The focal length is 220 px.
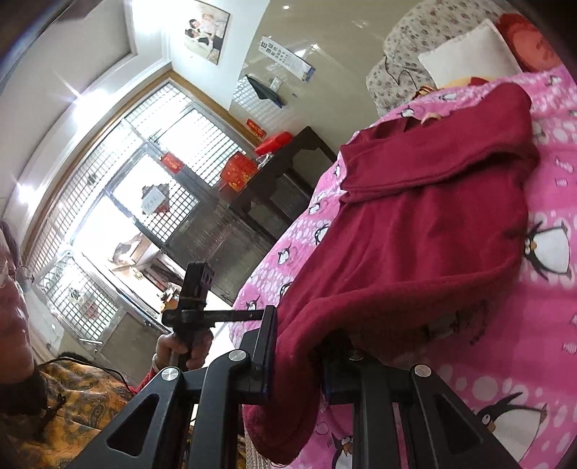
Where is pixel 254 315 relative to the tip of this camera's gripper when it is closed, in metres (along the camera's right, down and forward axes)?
(-0.059, 0.057, 0.218)

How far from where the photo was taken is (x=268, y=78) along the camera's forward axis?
1484 millimetres

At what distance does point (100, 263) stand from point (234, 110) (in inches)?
98.94

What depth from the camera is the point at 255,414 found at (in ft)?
0.269

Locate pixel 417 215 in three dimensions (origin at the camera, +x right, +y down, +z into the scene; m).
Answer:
(0.149, -0.048, 0.229)

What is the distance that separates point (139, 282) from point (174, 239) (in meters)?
1.143

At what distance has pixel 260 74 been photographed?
1480mm

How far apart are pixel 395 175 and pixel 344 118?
151.9 centimetres

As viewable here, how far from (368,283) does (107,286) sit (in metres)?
2.687

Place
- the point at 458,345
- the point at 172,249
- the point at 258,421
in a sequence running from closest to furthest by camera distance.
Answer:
the point at 258,421 < the point at 458,345 < the point at 172,249

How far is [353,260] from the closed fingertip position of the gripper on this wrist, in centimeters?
18.2

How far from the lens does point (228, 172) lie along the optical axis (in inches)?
78.44

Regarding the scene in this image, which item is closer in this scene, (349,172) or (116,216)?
(349,172)

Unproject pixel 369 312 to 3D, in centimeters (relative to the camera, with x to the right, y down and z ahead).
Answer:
(3.4, 2.4, 9.0)

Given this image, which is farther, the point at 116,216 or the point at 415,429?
the point at 116,216

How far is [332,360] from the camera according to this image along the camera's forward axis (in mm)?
78

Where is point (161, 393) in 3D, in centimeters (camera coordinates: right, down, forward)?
(-4.3, 4.5, 5.4)

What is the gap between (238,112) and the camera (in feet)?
7.195

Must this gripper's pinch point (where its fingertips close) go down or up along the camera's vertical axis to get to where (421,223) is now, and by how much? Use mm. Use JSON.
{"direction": "up", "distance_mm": 73}

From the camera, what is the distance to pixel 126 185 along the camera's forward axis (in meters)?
1.950

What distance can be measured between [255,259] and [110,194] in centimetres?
193.9

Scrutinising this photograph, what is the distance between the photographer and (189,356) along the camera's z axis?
0.311 meters

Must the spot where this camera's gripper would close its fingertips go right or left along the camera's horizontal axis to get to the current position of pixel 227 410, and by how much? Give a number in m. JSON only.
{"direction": "left", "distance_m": 0.019}

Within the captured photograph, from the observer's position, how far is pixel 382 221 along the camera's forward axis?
0.286 m

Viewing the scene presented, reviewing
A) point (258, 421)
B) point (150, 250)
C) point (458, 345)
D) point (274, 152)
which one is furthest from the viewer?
point (150, 250)

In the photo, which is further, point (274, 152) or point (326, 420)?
point (274, 152)

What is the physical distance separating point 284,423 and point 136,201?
2.692 metres
